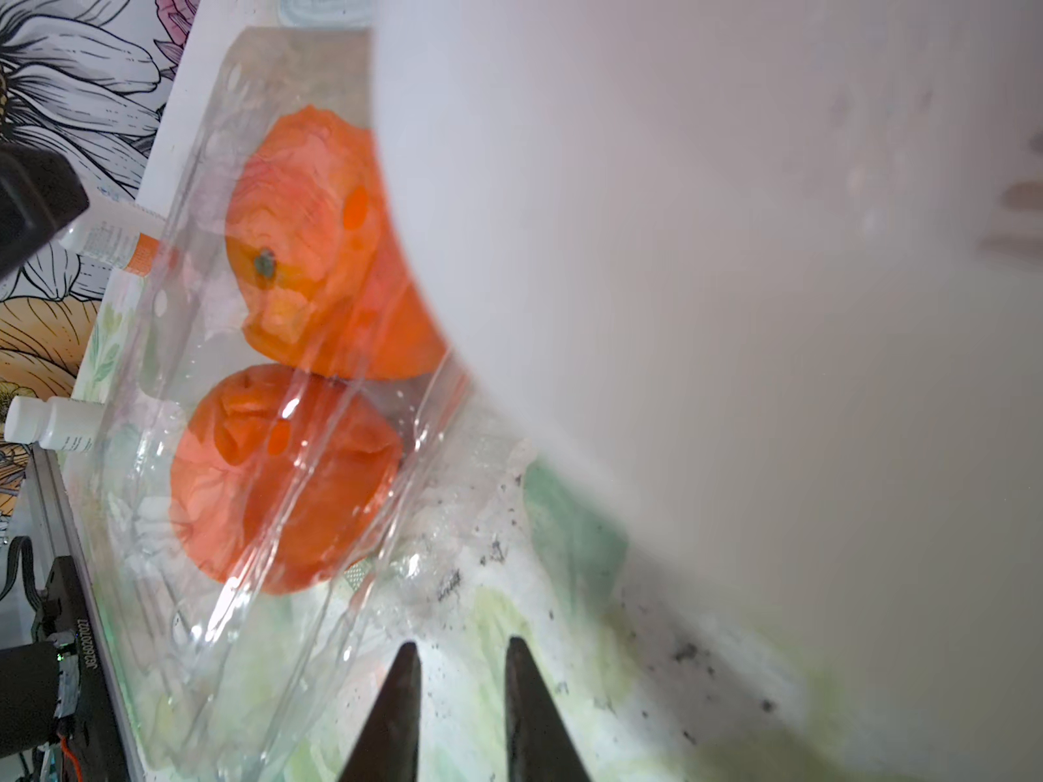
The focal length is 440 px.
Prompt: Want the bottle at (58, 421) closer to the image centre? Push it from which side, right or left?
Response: left

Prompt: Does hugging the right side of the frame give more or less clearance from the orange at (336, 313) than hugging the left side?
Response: more

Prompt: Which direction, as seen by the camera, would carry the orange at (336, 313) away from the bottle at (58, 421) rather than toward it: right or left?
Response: right

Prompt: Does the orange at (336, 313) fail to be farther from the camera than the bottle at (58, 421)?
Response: yes

